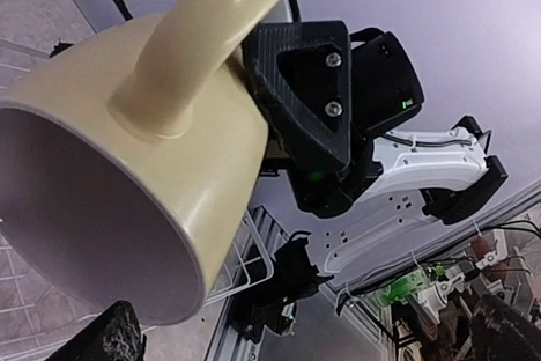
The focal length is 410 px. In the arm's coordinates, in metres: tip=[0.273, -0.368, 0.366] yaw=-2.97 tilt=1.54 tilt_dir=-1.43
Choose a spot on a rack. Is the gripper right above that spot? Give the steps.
Rack: pixel (22, 317)
Spot straight below the gripper: below the image
Gap right in the image ≈ 0.012 m
Gap up in the image ≈ 0.119 m
Image right, in the arm's axes = (cos(yaw), sin(yaw)) = (cos(-2.97), sin(-2.97)) = (-0.985, -0.171)
Image up, in the arm's axes = (-sin(yaw), cos(yaw)) = (0.171, -0.985)
Move = gap right × image right + gap up × image up = 0.012 × (-0.985, -0.171) + 0.119 × (0.171, -0.985) = (0.009, -0.119) m
Goal = tip + move = (0.273, -0.368) + (0.009, -0.119) = (0.282, -0.487) m
Length of the move = √(0.009² + (-0.119)²) = 0.119 m
Lined up (within 0.02 m)? 0.119 ≥ 0.02, so no
